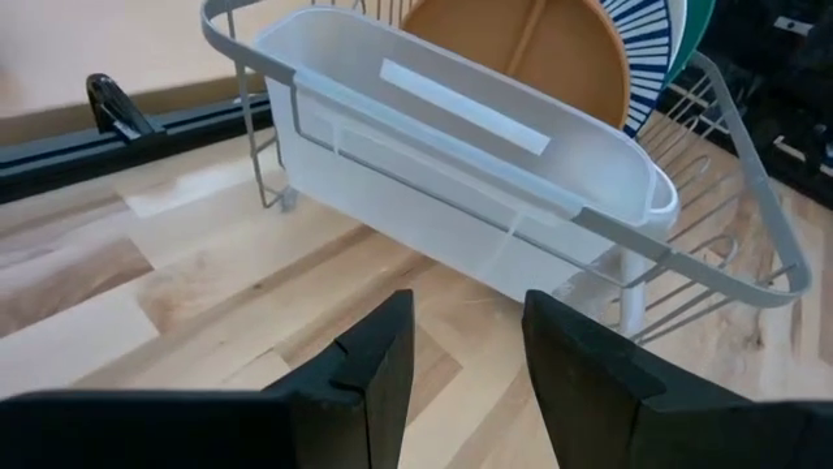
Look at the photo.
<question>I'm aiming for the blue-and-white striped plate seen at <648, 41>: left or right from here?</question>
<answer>right</answer>
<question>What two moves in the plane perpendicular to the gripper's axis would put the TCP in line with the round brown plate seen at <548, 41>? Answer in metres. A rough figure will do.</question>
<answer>0.08 m right, 0.08 m up</answer>
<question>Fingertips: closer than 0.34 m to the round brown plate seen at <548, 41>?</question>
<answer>yes</answer>
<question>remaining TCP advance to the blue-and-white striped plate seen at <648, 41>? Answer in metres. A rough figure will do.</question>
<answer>about 0.26 m</answer>
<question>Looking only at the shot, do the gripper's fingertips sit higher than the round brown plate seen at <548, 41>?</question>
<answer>no</answer>
